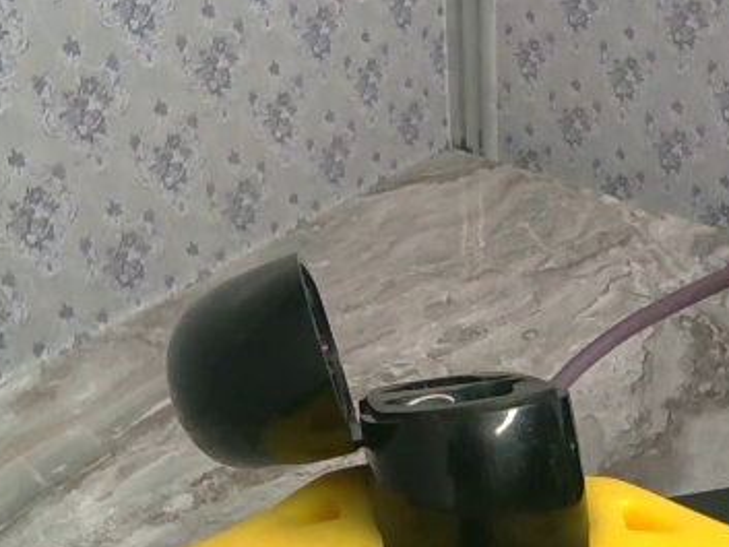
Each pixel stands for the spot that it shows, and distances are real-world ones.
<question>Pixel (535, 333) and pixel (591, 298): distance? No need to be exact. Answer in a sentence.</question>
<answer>They're about 7 cm apart.</answer>
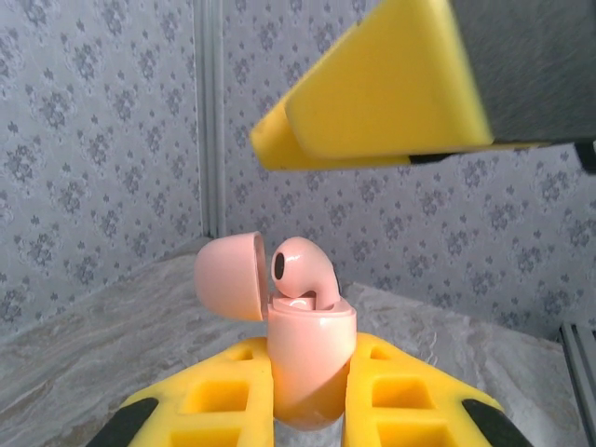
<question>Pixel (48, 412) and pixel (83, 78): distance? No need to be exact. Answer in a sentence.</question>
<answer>They're about 45 cm apart.</answer>
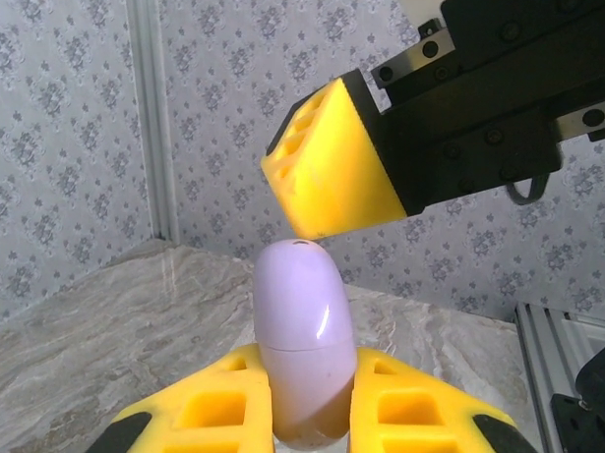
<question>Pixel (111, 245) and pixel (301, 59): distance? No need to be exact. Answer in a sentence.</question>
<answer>They're about 50 cm apart.</answer>
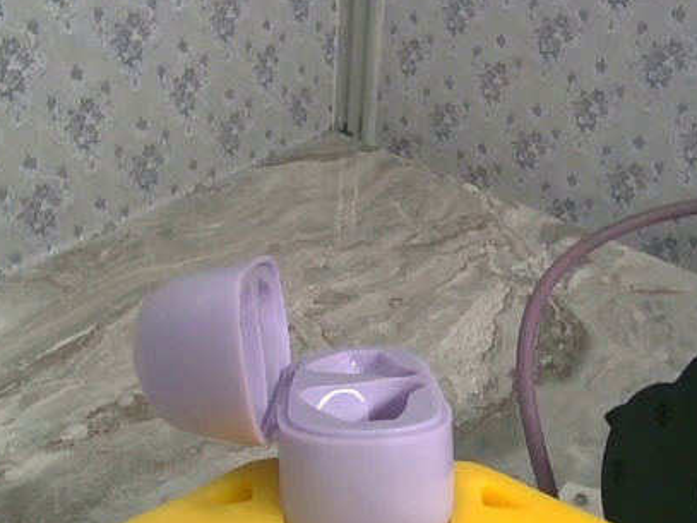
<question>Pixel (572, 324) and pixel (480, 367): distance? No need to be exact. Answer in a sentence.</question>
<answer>They're about 10 cm apart.</answer>
